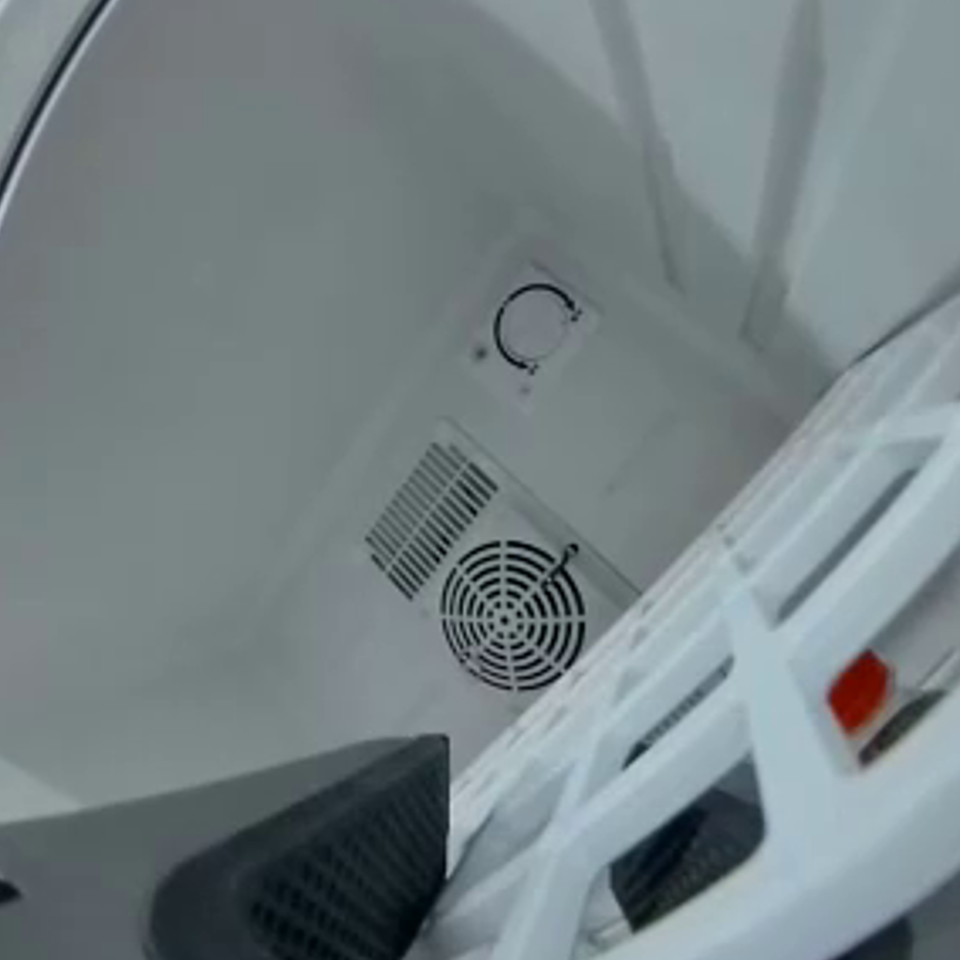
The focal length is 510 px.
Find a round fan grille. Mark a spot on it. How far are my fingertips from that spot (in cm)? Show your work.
Where the fingertips would meet: at (504, 731), depth ≈ 10.7 cm
Round fan grille: at (515, 610), depth ≈ 24.8 cm
Forward = object depth − fingertip depth = 24.8 − 10.7 = 14.1 cm
Right of the fingertips ≈ -0.3 cm
Down from the fingertips ≈ 0.5 cm
Total distance = √(forward² + right² + down²) = √(14.1² + (-0.3)² + 0.5²) = 14.1 cm
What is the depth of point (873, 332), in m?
0.12
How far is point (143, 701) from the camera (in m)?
0.24
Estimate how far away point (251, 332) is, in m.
0.18
